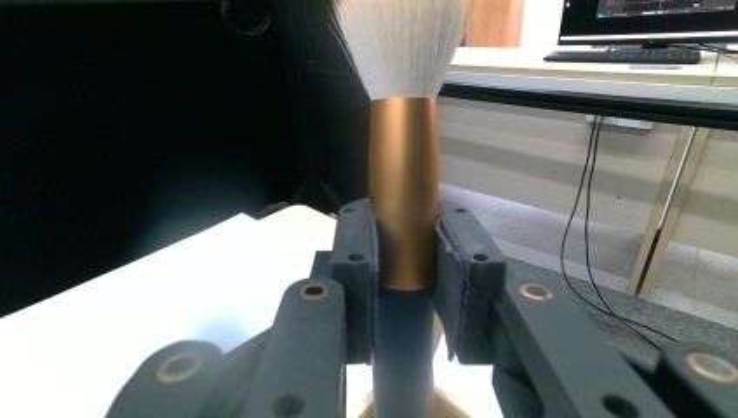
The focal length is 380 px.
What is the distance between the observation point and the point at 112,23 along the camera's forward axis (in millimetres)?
985

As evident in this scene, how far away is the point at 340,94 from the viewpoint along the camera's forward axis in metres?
1.277

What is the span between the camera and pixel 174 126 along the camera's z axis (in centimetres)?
116.6

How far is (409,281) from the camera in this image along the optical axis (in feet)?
0.299

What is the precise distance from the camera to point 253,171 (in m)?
1.416

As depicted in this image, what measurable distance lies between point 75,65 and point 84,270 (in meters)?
0.572

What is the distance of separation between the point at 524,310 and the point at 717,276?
149.7 cm

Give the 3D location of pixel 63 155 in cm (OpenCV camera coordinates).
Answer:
(-79.8, -13.5, 98.1)

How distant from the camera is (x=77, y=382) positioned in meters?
0.319

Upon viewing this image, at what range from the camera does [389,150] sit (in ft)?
0.286

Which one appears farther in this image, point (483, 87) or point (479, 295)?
point (483, 87)

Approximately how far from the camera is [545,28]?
1.674 m

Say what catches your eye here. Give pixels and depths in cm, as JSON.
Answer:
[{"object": "lit monitor", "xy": [650, 20], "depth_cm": 123.1}]

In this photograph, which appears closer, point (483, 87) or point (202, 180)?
point (483, 87)

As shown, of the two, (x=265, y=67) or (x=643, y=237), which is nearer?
(x=643, y=237)

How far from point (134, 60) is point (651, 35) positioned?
160.8 cm

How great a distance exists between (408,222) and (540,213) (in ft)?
4.720

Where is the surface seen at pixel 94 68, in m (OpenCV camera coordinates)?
(-0.716, -0.364, 0.982)
